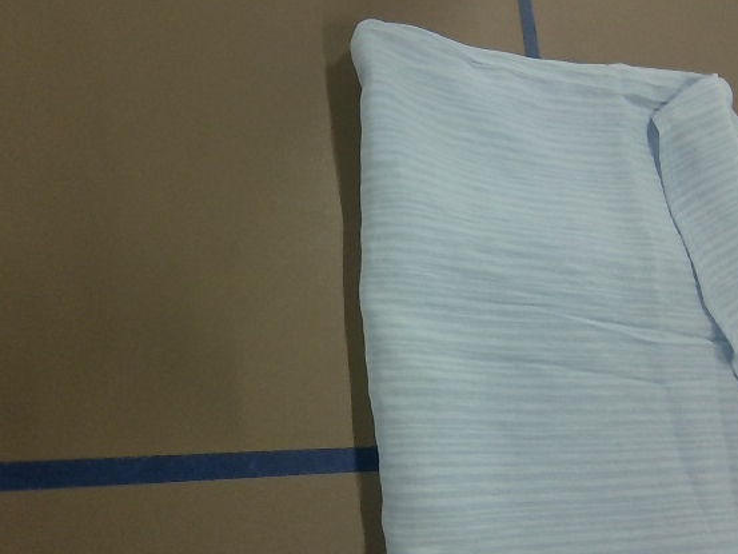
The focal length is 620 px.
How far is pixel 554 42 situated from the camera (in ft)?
1.218

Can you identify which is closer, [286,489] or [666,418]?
[286,489]

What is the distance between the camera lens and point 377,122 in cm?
29.4

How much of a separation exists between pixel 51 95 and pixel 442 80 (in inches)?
7.40

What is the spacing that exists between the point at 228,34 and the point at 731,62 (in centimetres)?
34.2

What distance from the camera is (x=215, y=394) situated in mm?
246

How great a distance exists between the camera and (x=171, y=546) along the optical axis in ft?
0.741

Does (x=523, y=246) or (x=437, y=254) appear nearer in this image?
(x=437, y=254)

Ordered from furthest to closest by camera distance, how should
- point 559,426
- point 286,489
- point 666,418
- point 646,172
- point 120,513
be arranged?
point 646,172
point 666,418
point 559,426
point 286,489
point 120,513

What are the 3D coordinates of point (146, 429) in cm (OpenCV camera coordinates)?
(-8.4, 5.8, 23.4)

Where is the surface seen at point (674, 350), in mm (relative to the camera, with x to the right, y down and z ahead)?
(161, 39, 331)

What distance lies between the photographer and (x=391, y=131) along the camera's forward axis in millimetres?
296

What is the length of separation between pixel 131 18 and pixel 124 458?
19.4 cm

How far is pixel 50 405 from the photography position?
0.225 m

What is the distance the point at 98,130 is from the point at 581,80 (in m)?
0.266

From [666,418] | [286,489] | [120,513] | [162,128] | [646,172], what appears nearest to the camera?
[120,513]

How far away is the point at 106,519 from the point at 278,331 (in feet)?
0.310

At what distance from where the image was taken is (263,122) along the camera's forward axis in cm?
28.9

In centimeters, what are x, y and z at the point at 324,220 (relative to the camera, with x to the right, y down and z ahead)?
(-2.0, -2.6, 28.5)

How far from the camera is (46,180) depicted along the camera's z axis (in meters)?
0.247

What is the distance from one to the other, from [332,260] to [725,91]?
0.902ft

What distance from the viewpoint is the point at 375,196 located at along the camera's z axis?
287 millimetres

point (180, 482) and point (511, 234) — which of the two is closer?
point (180, 482)
